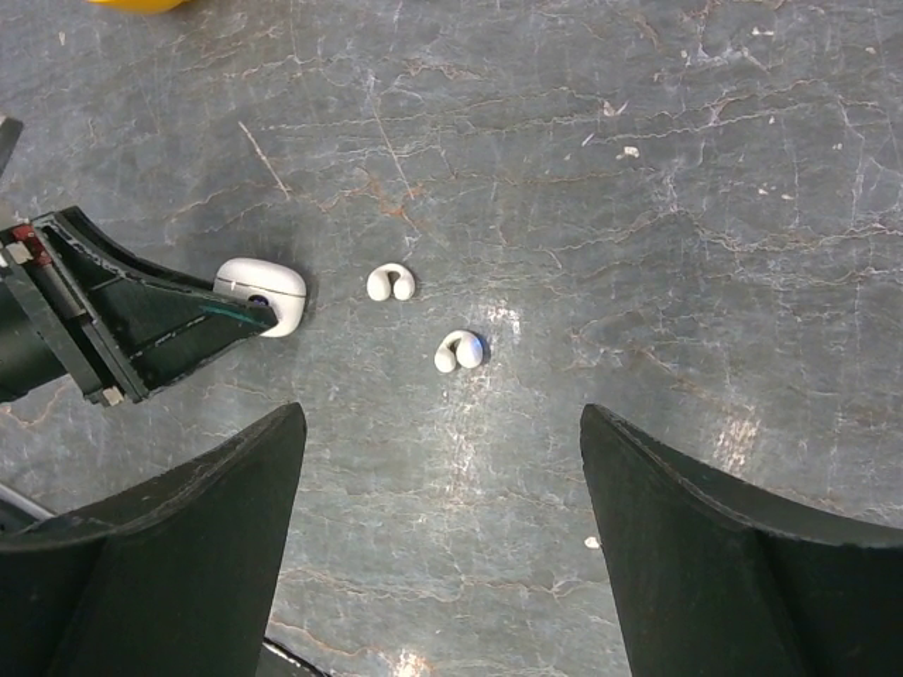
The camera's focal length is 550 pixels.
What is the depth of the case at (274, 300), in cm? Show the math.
Real size ≈ 5.9 cm
Endpoints: (233, 260), (299, 323)
Size in pixels = sqrt((299 - 233)^2 + (323 - 260)^2) = 91 px
Depth = focal length * real size / size in pixels = 550 * 5.9 / 91 = 35.7 cm
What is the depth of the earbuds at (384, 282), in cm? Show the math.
Real size ≈ 2.8 cm
Endpoints: (367, 282), (415, 282)
Size in pixels = 415 - 367 = 48 px
Depth = focal length * real size / size in pixels = 550 * 2.8 / 48 = 32.1 cm
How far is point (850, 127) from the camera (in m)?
0.24
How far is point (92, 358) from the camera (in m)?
0.27
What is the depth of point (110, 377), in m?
0.28
